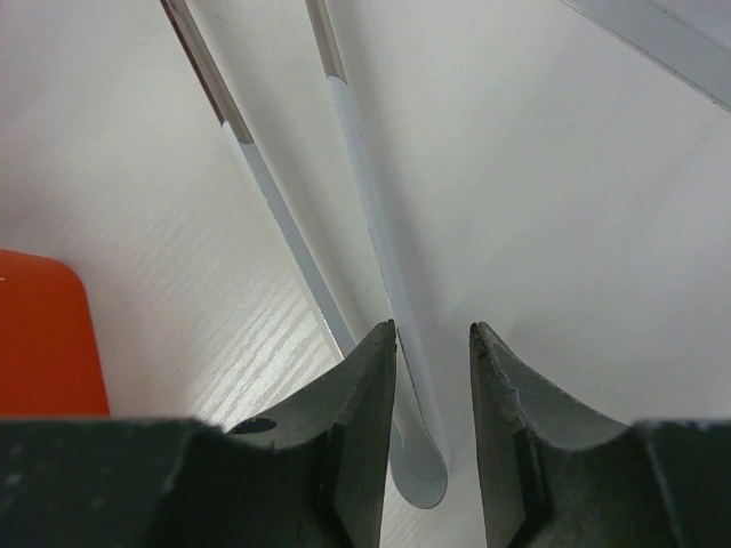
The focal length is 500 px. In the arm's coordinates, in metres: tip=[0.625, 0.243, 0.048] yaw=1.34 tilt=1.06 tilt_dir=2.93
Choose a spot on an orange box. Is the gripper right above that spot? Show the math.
Orange box: at (26, 354)
Where the gripper would land: (435, 336)
Gap right in the picture: about -0.129 m
Gap up in the picture: about -0.007 m
Picture right, in the arm's axes = (cos(yaw), sin(yaw)) = (cos(1.34), sin(1.34)) = (0.229, 0.973)
Picture up, in the arm's axes = (-sin(yaw), cos(yaw)) = (-0.973, 0.229)
Move = gap right * picture right + gap up * picture up = -0.129 * (0.229, 0.973) + (-0.007) * (-0.973, 0.229) = (-0.023, -0.127) m
Target = tip + move = (0.625, 0.243) + (-0.023, -0.127) = (0.602, 0.116) m
Distance to move = sqrt((-0.023)^2 + (-0.127)^2) = 0.129 m
Lined up (within 0.02 m)? 0.129 >= 0.02, so no
